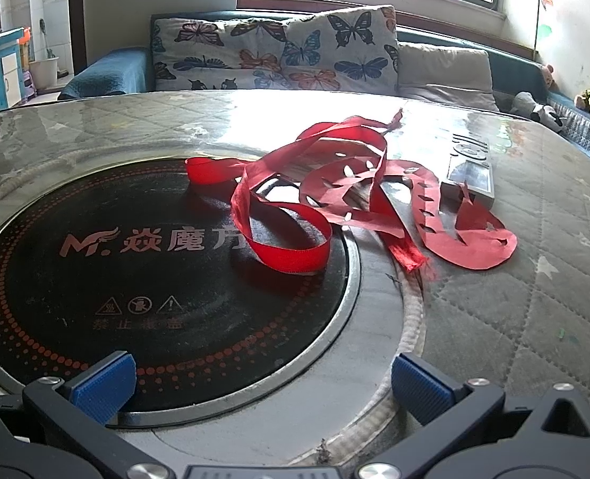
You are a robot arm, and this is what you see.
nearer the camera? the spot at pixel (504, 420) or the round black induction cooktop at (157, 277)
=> spot at pixel (504, 420)
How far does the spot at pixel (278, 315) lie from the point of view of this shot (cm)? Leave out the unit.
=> 17.9
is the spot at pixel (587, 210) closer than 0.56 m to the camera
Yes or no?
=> Yes.
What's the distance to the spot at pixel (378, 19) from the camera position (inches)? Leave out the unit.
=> 65.3
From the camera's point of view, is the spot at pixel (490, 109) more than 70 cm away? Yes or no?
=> Yes.
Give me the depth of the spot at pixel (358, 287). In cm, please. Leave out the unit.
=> 19.9
